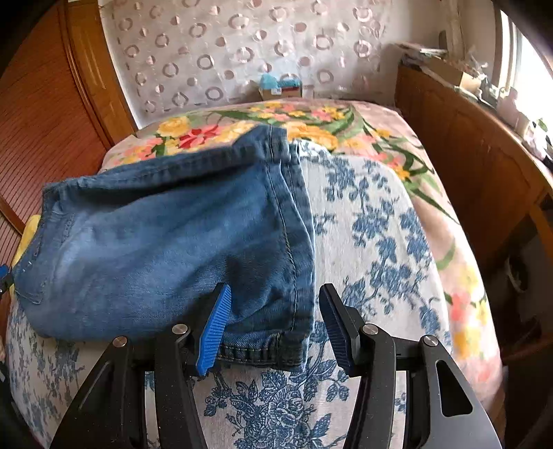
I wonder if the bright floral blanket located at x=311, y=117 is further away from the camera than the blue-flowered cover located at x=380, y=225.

yes

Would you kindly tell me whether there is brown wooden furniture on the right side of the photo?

Yes, there is.

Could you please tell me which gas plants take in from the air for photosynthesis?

Carbon dioxide.

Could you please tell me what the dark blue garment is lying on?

It is lying on a white fabric with a blue floral pattern.

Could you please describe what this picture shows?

A dark blue garment, partly folded, lies on patterned floral fabric on what looks like a bed, with black gripper fingers with blue tips reaching in from the bottom edge.

